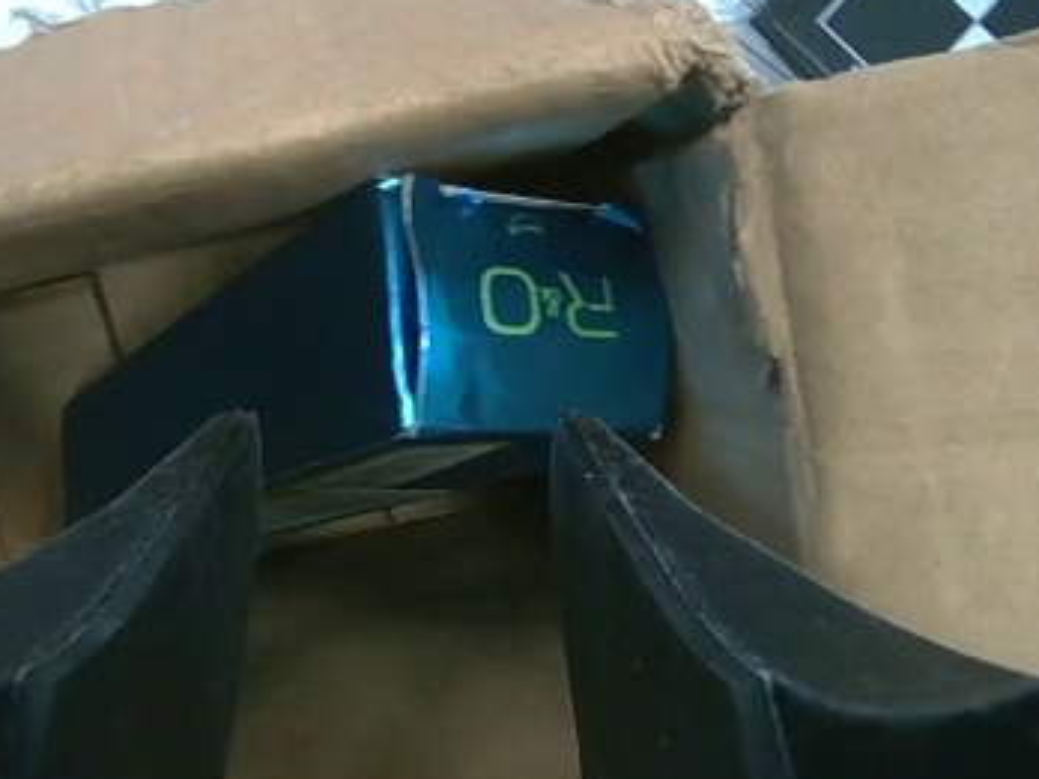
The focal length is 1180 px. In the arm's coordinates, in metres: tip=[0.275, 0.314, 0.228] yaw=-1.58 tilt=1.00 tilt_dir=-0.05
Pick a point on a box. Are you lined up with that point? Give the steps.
Box: pixel (410, 347)
Where the gripper would land if lowered vertically: (399, 438)
Gap right in the image ≈ 0.002 m
Gap up in the image ≈ 0.013 m
Image right, in the arm's axes = (cos(yaw), sin(yaw)) = (cos(-1.58), sin(-1.58)) = (-0.009, -1.000)
Image up, in the arm's axes = (-sin(yaw), cos(yaw)) = (1.000, -0.009)
Move = gap right × image right + gap up × image up = 0.002 × (-0.009, -1.000) + 0.013 × (1.000, -0.009) = (0.013, -0.002) m
Target = tip + move = (0.275, 0.314) + (0.013, -0.002) = (0.288, 0.312) m
Distance to move = √(0.013² + (-0.002)²) = 0.013 m
Lined up (within 0.02 m)? 0.013 < 0.02, so yes
